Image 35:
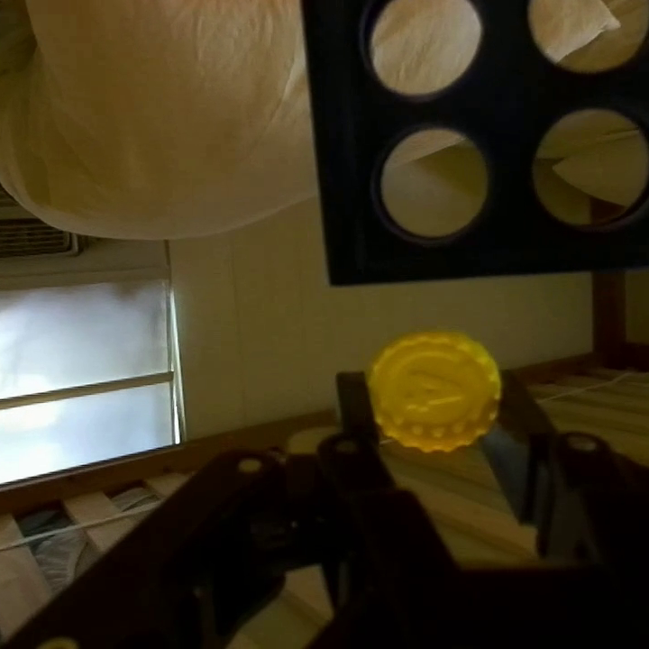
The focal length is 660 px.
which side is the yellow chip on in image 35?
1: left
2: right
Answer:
2
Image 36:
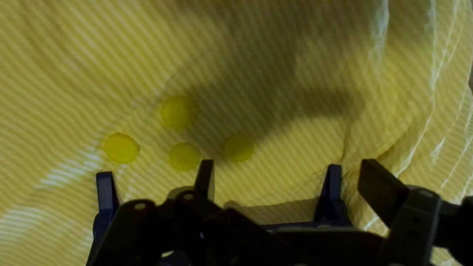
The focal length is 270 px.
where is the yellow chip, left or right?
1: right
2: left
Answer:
2
